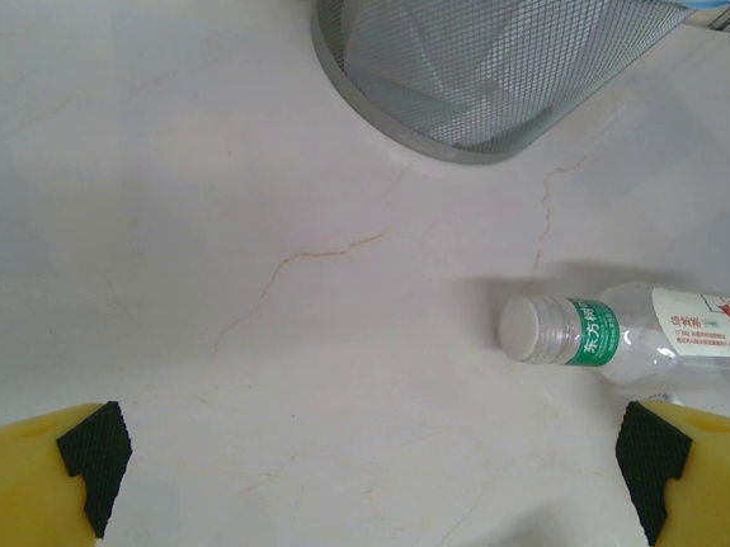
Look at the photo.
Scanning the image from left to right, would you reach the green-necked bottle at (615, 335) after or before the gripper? After.
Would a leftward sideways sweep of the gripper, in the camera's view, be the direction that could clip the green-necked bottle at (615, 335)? No.
